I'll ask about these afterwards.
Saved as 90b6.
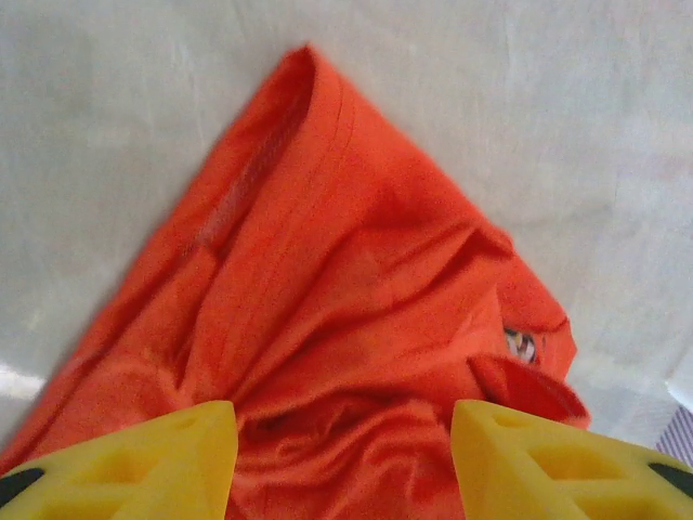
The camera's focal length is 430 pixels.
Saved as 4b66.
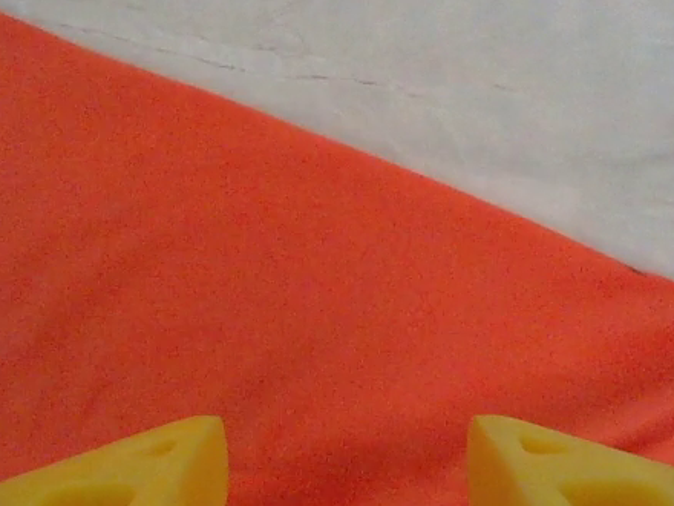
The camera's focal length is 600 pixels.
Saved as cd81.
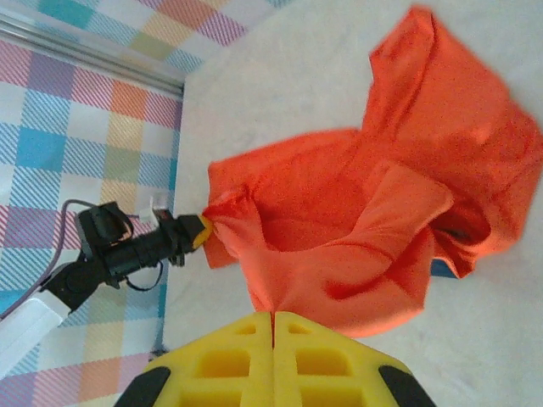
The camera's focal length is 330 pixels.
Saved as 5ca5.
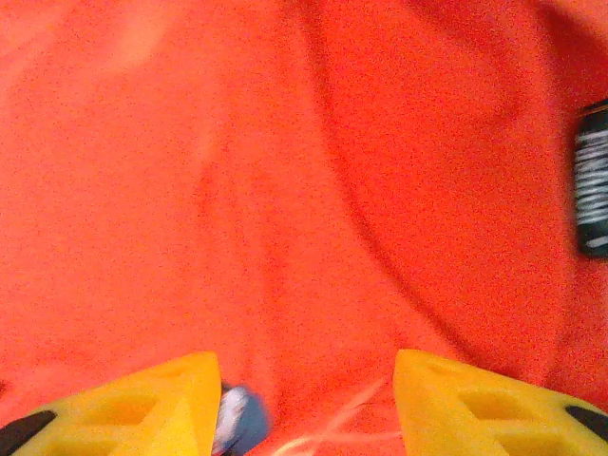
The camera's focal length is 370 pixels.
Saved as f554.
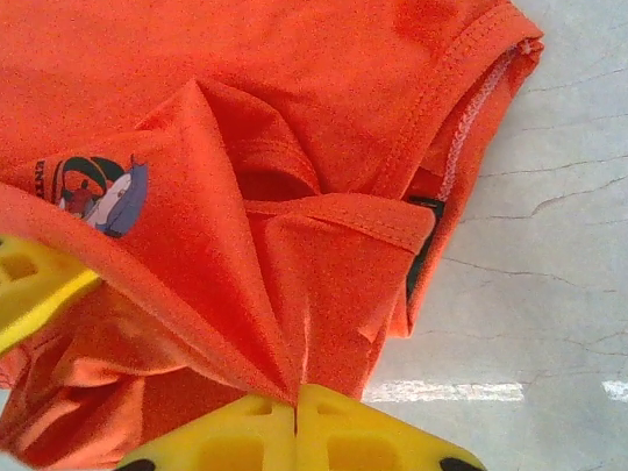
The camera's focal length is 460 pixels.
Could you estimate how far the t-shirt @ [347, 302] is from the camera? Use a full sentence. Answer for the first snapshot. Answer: The t-shirt @ [347, 302] has a depth from the camera of 153 mm.
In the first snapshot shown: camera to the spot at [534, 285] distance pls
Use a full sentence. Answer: Measured from the camera, the spot at [534, 285] is 251 mm away.
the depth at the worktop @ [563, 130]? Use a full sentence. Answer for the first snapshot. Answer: Looking through the camera, the worktop @ [563, 130] is about 239 mm away.
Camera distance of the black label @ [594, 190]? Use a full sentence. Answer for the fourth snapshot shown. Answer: The distance between the camera and the black label @ [594, 190] comes out to 111 mm.
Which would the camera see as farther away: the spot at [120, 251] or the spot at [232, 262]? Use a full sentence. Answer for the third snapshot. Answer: Looking at the spot at [120, 251] and the spot at [232, 262], the one further back is the spot at [232, 262].
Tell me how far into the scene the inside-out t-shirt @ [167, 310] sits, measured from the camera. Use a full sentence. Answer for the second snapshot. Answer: The inside-out t-shirt @ [167, 310] lies at roughly 164 mm from the camera.
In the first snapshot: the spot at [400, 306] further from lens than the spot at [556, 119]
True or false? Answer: False.
